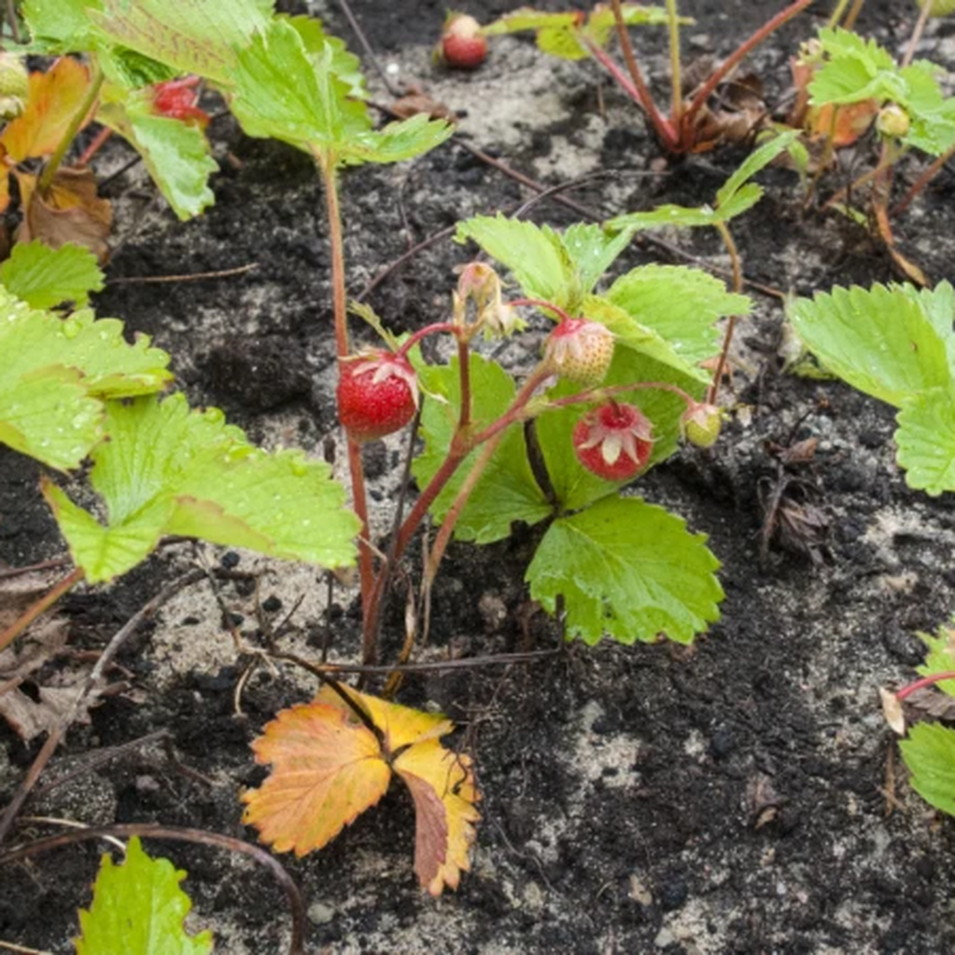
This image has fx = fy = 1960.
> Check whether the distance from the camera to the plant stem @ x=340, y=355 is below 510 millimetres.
Yes
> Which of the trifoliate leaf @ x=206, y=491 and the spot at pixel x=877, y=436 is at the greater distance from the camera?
The spot at pixel x=877, y=436
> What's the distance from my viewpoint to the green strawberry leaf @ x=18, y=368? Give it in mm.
316 millimetres
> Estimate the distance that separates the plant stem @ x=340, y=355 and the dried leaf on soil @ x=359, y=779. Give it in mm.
74 millimetres
